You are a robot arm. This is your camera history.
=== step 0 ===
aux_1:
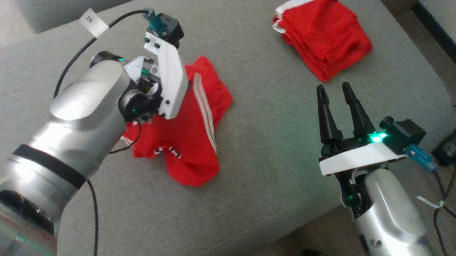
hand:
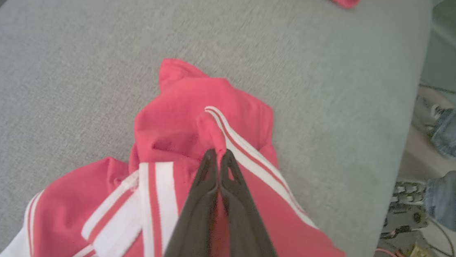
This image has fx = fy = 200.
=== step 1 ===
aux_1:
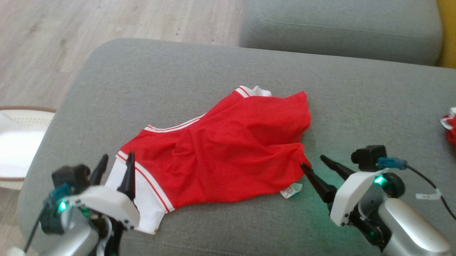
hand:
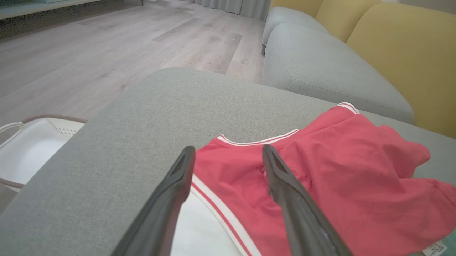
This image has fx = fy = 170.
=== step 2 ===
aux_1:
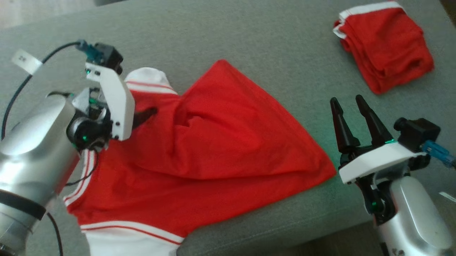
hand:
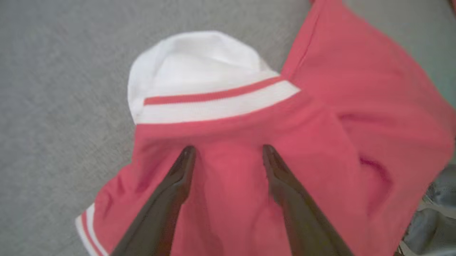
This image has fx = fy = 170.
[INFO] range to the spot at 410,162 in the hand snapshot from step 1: 23.7 centimeters.
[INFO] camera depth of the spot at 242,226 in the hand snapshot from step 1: 19.0 centimeters.
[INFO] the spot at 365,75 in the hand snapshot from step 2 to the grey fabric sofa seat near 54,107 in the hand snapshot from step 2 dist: 23.4 centimeters.
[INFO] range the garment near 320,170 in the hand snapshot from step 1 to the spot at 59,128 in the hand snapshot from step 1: 73.0 centimeters.
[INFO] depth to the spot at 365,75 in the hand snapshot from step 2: 14.6 centimeters.
